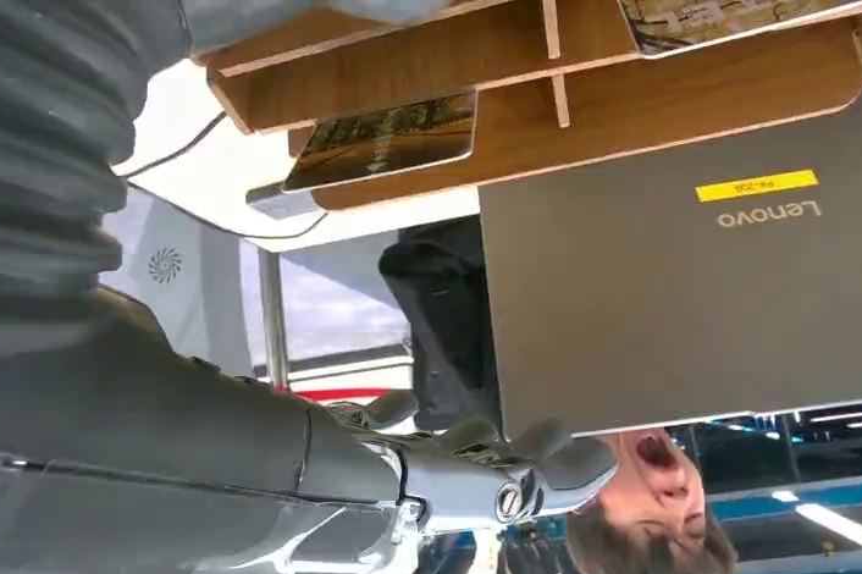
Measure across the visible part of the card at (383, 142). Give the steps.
Physical size ~ 5.4 cm
Opposite edges: (297, 160), (475, 123)
Size in the image = sqrt((475 - 297)**2 + (160 - 123)**2) = 182 px
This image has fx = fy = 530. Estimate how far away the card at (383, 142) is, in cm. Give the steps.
Depth = focal length * physical size / size in the image = 530 * 5.4 / 182 = 15.7 cm
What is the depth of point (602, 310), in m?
0.306
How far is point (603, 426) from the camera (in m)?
0.274
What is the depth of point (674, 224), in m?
0.325
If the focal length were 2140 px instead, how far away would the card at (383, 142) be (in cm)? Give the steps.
Depth = focal length * physical size / size in the image = 2140 * 5.4 / 182 = 63.5 cm
